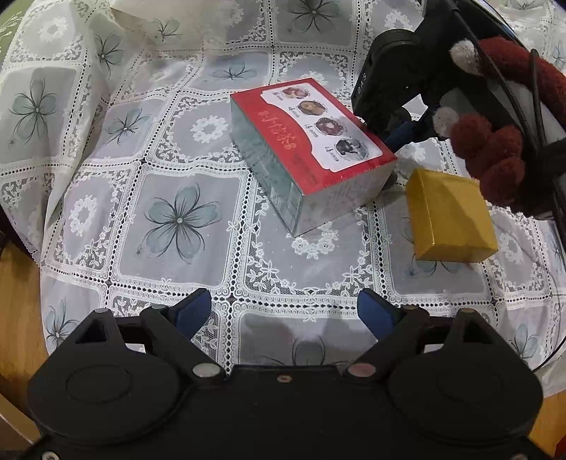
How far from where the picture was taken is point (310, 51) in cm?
33.6

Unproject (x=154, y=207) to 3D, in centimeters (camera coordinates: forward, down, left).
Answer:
(23.4, -2.2, 12.6)

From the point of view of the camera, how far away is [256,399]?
0.050m

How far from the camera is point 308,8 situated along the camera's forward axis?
0.861ft

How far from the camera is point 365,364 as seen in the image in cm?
6.1

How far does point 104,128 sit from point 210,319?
0.302m

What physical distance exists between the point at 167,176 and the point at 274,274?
15.2cm

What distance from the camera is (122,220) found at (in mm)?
225

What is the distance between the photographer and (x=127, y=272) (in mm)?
206

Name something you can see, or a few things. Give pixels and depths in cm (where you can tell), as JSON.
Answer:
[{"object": "printed box", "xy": [311, 149], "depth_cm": 19.6}, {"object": "smaller box", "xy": [449, 216], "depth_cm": 20.8}, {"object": "worktop", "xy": [184, 276], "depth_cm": 20.7}, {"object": "lace cloth", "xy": [106, 149]}]

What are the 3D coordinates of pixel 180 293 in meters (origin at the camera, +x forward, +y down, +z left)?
(0.200, 0.052, 0.085)

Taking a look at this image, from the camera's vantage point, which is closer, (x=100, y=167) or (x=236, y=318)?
(x=236, y=318)

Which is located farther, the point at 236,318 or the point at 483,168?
the point at 236,318

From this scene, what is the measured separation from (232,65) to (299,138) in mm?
270

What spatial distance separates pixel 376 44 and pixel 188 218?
0.208m

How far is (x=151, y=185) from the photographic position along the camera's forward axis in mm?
244

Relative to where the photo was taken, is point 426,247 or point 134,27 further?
point 134,27

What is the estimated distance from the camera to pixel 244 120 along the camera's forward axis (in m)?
0.219
